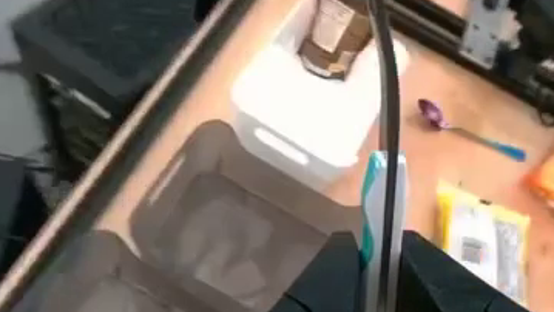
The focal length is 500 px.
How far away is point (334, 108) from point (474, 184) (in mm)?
199

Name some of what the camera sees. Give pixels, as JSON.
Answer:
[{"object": "metal spoon", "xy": [385, 64]}]

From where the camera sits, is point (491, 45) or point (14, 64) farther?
point (14, 64)

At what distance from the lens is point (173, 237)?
0.48 meters

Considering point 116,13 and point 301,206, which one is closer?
point 301,206

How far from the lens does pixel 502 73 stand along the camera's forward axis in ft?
2.26

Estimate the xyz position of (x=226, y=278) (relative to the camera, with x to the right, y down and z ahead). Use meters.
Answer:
(-0.047, 0.116, 0.476)

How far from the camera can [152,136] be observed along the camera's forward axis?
51.2cm

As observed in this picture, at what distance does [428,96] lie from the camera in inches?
25.74

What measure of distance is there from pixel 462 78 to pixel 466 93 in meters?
0.03

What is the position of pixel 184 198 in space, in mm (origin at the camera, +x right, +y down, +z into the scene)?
(-90, 42, 502)

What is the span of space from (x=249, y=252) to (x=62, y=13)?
63.6cm

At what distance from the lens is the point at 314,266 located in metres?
0.09

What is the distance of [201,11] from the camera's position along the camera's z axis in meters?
0.71

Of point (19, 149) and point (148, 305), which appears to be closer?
point (148, 305)

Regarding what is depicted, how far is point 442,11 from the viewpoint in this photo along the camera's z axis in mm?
715

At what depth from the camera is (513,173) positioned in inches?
24.68

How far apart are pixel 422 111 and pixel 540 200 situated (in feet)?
0.64
